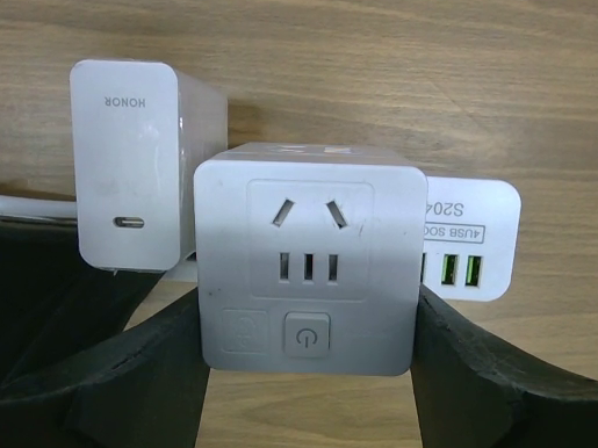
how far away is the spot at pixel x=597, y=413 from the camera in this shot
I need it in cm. Maybe 4.2 cm.
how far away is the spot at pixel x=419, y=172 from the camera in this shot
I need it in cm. Maybe 11.3 cm.
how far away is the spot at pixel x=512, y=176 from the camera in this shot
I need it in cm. Maybe 21.2 cm.
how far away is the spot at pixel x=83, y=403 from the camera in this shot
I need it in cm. Maybe 6.9 cm.
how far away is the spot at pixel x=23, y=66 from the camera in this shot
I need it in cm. Maybe 20.8 cm.
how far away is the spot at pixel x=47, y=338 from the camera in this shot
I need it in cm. Maybe 13.4 cm.
